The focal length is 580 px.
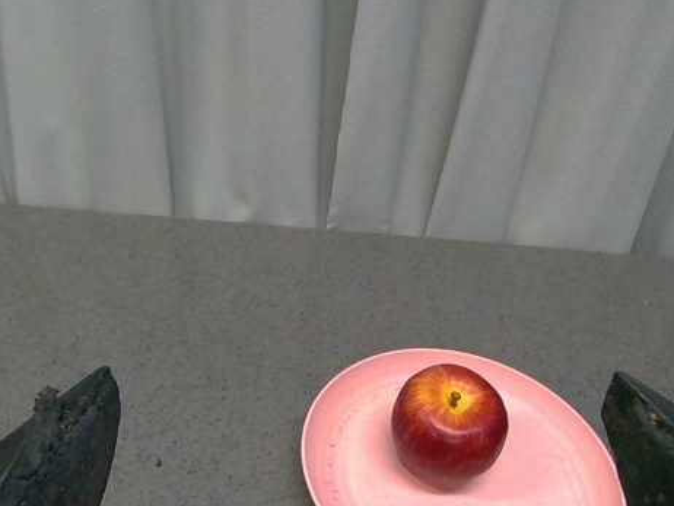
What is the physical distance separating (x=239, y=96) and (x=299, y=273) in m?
0.212

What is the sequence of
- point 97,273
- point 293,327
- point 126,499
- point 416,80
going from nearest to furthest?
1. point 126,499
2. point 293,327
3. point 97,273
4. point 416,80

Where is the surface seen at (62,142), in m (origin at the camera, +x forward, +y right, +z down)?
(0.693, -0.334, -0.135)

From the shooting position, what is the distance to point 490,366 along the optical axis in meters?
0.501

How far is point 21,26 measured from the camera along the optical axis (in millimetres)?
622

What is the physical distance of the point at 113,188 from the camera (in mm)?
725

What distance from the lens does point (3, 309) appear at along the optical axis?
1.801 ft

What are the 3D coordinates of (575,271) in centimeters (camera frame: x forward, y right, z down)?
(71.3, 28.5, 2.3)

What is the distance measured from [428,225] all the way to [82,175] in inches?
17.30

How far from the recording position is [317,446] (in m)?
0.416

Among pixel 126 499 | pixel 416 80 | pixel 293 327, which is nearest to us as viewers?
pixel 126 499

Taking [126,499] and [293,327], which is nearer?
[126,499]

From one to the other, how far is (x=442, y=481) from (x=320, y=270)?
0.316m

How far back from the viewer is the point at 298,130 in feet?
2.231

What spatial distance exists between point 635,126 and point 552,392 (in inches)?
14.29

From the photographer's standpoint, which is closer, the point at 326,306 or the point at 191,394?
the point at 191,394

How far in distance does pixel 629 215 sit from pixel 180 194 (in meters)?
0.562

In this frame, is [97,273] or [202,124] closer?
[97,273]

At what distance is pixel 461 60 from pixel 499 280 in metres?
0.249

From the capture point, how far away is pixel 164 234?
2.312 feet

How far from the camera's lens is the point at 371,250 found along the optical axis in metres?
0.712

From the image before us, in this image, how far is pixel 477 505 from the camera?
40.3 centimetres

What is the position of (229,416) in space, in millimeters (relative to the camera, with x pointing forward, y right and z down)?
(457, -86, 131)
